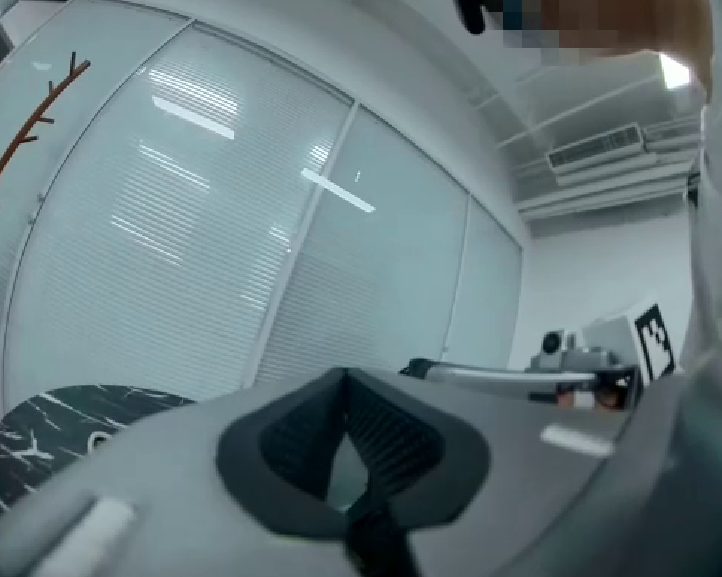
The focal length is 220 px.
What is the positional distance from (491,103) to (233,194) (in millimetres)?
2627

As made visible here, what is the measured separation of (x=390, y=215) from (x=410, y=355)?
32.27 inches

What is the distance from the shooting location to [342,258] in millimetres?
1057

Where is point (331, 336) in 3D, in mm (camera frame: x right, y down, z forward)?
(-132, 225, 1041)

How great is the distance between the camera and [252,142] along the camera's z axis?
795 mm

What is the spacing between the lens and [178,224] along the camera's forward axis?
0.67 meters

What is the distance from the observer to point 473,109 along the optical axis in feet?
6.02

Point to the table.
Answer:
[51,425]

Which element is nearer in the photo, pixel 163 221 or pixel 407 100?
pixel 163 221

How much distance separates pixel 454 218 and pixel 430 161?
437 millimetres

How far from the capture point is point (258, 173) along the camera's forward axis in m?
0.82

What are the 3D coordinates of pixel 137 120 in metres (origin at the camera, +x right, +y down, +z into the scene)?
(-0.905, -0.680, 0.497)

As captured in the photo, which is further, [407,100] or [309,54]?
[407,100]

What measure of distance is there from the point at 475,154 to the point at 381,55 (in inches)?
46.27

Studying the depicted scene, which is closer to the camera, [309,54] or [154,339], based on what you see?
[154,339]

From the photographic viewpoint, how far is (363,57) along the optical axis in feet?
3.58

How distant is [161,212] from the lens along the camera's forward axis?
62.3cm

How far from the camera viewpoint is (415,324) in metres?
1.33
